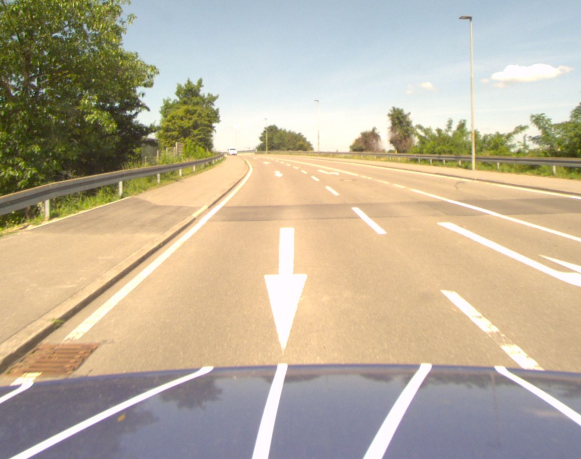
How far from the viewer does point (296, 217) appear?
10.1 m

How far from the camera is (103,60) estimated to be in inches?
649

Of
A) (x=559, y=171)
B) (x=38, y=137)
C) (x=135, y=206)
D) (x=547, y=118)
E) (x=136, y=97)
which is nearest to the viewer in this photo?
(x=135, y=206)

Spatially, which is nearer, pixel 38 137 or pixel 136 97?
pixel 38 137

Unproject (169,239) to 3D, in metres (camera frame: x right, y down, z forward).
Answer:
(-2.18, 0.14, 7.70)

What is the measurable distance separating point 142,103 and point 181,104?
34770 mm

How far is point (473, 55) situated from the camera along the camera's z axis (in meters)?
21.1

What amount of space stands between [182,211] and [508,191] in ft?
34.7

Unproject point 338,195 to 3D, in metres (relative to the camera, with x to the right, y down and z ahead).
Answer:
(1.62, -1.20, 14.40)

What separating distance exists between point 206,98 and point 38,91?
1518 inches

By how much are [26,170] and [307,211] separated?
373 inches

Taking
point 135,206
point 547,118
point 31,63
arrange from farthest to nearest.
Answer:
point 547,118 > point 31,63 > point 135,206

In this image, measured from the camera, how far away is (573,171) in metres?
16.4

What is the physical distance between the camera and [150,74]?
14.5m

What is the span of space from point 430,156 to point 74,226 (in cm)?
2454

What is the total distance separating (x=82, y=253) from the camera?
6.61 m

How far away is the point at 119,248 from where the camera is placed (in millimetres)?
6902

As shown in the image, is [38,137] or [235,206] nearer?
[235,206]

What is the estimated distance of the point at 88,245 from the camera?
7085 millimetres

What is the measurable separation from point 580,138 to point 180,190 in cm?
1557

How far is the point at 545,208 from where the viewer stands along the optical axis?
10.6m

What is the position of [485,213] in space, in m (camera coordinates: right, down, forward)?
(4.49, -0.40, 10.01)

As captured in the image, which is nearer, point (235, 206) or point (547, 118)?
point (235, 206)
